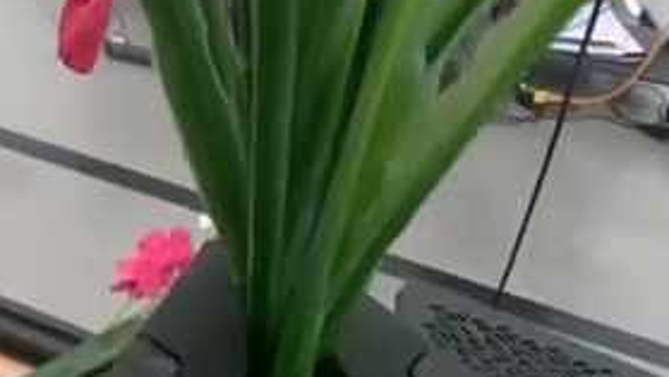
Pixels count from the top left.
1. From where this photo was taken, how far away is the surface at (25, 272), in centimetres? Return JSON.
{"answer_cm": 157.5}
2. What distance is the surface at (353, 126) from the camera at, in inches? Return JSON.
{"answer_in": 3.2}
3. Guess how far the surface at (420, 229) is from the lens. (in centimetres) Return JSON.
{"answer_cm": 196.4}
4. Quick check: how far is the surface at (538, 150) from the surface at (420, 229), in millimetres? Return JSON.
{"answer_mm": 609}
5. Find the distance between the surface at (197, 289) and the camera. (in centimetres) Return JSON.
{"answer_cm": 8.6}
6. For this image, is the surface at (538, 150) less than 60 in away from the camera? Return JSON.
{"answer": false}
